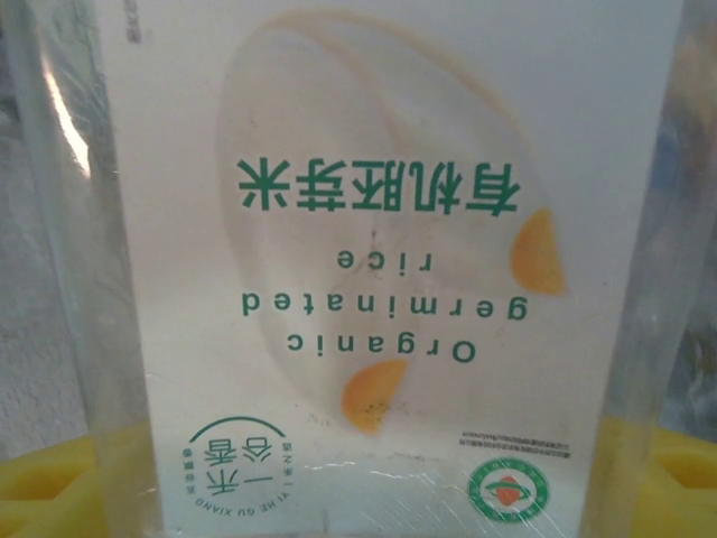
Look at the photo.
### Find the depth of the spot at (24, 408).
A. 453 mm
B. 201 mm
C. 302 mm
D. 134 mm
C

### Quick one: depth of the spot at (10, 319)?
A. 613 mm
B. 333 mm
B

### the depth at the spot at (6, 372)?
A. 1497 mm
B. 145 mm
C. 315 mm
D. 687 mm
C

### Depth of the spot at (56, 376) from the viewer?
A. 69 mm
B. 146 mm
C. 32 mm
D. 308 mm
D

